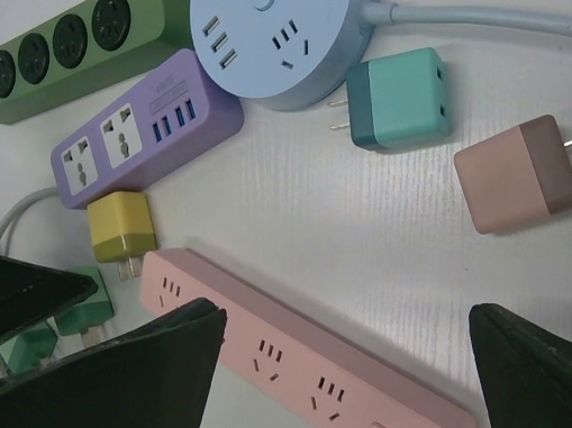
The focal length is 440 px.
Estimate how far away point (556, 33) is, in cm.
19.6
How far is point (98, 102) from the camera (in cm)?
34.3
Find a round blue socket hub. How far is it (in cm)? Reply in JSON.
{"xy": [281, 48], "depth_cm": 23.3}
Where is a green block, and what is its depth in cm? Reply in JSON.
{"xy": [159, 32], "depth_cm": 27.2}
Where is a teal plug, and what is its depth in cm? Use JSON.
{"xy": [398, 101], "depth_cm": 21.0}
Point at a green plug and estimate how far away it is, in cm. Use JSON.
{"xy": [24, 352], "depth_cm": 37.4}
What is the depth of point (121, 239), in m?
0.303
